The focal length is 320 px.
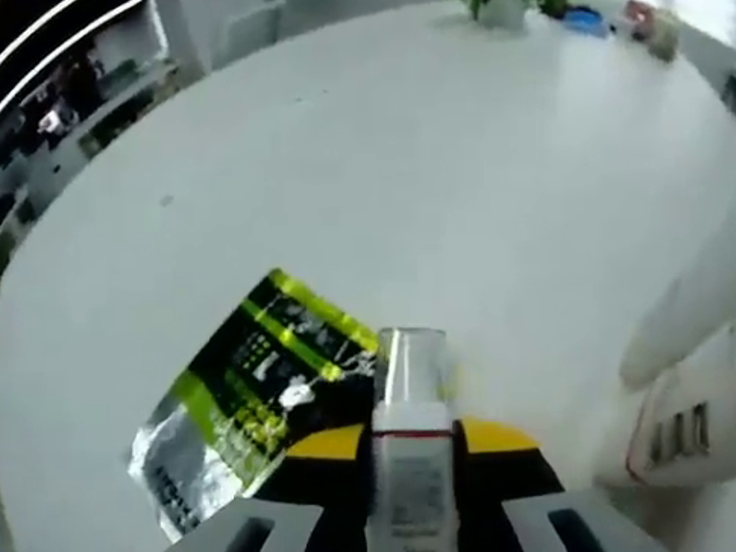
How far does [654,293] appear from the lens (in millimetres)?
131

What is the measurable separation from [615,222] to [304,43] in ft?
2.694

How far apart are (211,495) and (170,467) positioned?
3.1 cm

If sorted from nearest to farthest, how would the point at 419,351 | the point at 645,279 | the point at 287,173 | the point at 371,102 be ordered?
the point at 419,351, the point at 645,279, the point at 287,173, the point at 371,102

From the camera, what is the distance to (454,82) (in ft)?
1.077

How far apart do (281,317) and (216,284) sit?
2.44 inches

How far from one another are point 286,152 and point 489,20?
70.0 centimetres

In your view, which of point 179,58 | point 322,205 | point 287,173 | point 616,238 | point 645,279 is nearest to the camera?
point 645,279

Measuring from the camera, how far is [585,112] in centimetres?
25.9

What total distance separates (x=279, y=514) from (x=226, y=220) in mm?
216

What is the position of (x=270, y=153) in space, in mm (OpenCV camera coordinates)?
(-95, -114, 282)

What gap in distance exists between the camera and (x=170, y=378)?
156 mm

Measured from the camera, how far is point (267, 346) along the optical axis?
0.155m

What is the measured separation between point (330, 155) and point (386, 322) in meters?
0.165

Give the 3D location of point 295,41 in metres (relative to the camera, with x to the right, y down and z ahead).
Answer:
(-0.229, -0.650, 0.715)

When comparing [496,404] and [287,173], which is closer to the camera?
[496,404]

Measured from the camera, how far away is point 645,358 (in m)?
0.113

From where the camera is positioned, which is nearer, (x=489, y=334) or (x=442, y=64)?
(x=489, y=334)

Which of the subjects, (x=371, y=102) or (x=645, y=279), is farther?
(x=371, y=102)

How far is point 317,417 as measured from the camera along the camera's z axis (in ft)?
0.425

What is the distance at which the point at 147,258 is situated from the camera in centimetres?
22.7

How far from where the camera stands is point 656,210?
0.542 ft

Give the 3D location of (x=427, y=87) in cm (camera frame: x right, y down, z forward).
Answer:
(6.3, -22.1, 32.6)
